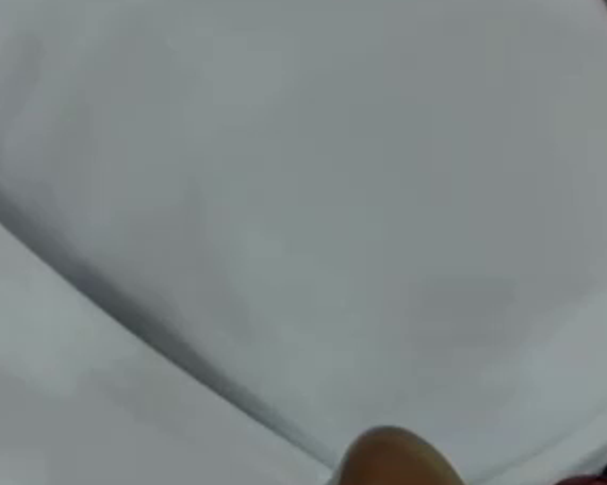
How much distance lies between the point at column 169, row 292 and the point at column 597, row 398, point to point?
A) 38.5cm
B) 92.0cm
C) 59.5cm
A
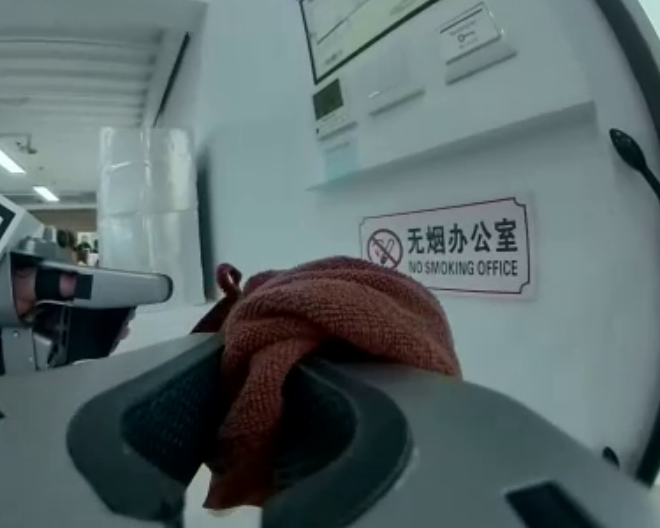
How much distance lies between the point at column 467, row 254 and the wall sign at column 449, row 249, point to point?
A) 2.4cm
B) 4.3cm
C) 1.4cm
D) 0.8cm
A
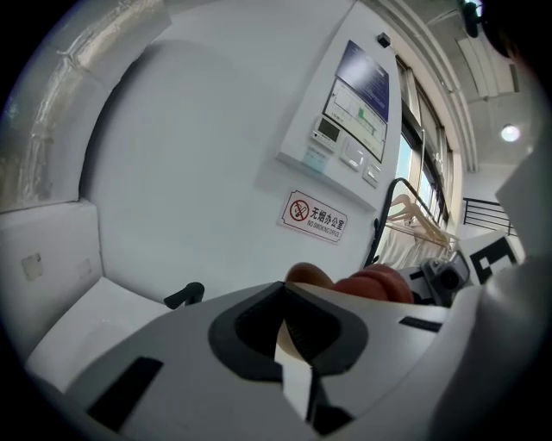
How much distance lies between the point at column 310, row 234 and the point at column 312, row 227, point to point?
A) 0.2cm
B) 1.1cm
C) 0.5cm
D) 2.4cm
D
